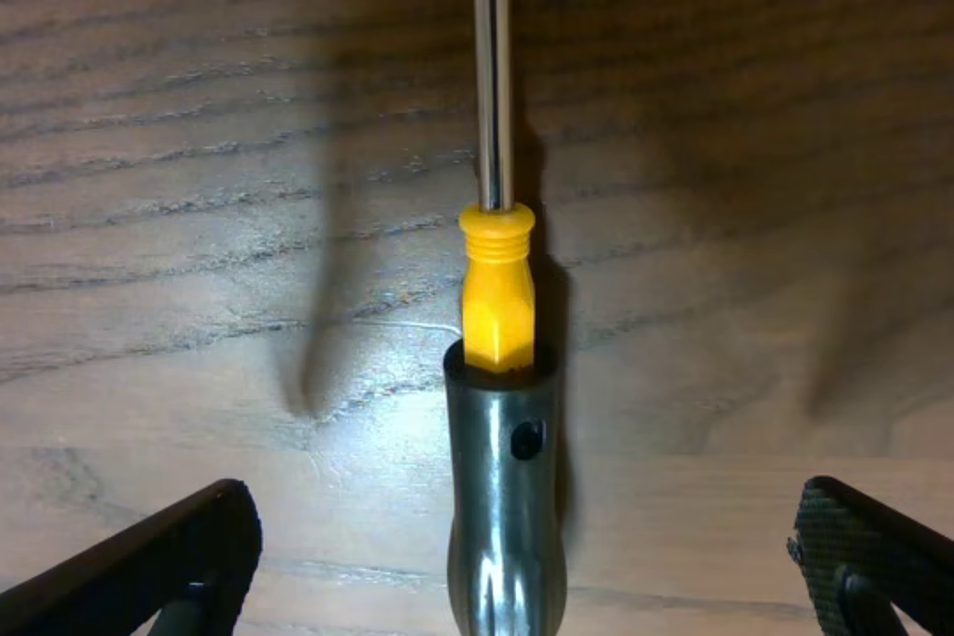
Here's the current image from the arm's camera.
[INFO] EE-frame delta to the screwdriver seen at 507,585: Left: 1 millimeter / down: 15 millimeters / forward: 1 millimeter
